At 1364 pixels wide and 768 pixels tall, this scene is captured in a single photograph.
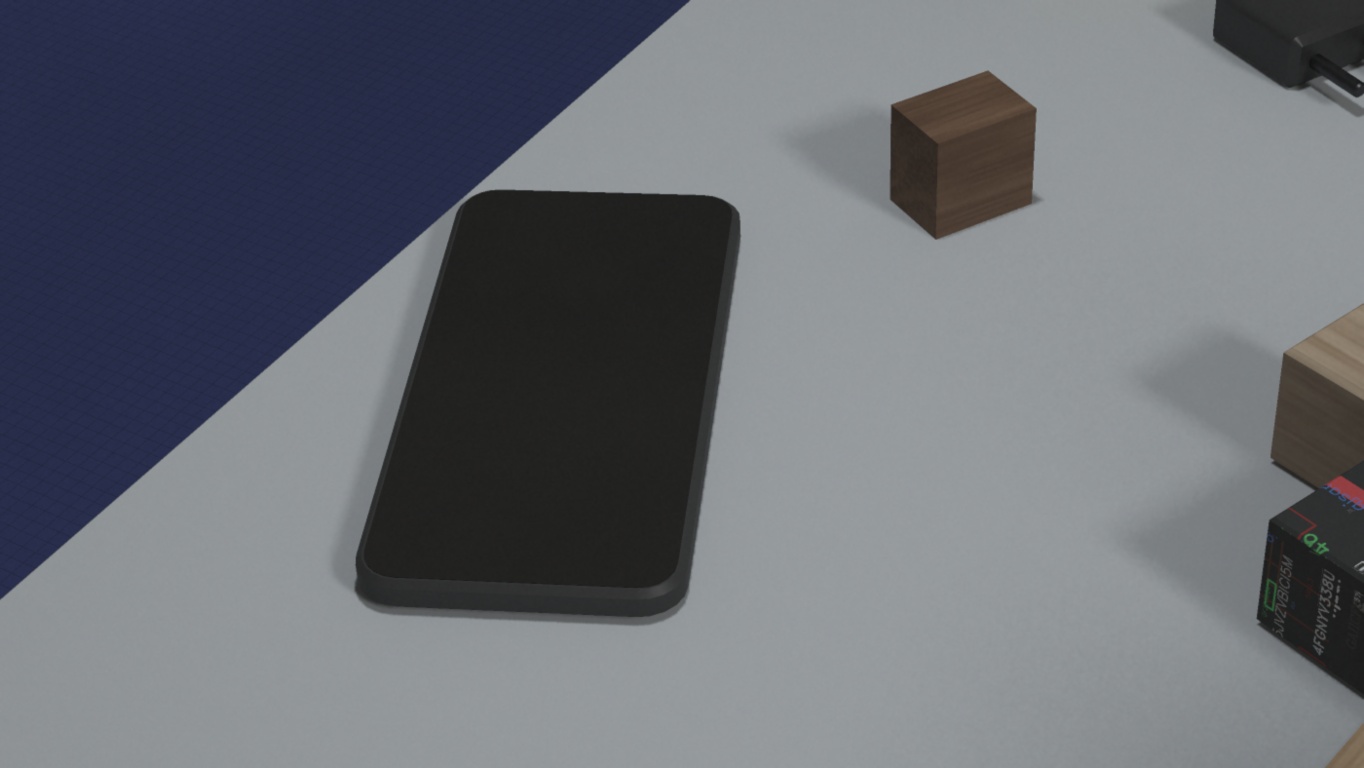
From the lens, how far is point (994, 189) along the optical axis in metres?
0.68

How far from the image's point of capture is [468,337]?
0.64 metres

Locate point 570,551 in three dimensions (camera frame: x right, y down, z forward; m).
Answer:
(-0.024, 0.036, 0.582)

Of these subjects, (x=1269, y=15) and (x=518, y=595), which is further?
(x=1269, y=15)

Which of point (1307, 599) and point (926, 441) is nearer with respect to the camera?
point (1307, 599)

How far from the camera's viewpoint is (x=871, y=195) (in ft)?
2.29

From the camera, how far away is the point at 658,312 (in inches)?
25.48

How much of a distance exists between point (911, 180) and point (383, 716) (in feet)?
0.69

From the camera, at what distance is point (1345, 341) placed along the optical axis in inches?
23.16

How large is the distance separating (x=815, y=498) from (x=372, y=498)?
99 mm

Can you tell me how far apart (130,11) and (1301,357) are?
1.97 m

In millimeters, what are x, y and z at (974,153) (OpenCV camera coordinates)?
(73, -57, 670)

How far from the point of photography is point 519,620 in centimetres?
57.7

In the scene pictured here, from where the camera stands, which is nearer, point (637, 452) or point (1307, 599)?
point (1307, 599)

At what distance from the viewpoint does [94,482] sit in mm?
1913

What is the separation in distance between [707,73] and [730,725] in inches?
9.81

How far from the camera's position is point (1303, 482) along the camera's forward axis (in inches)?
23.71
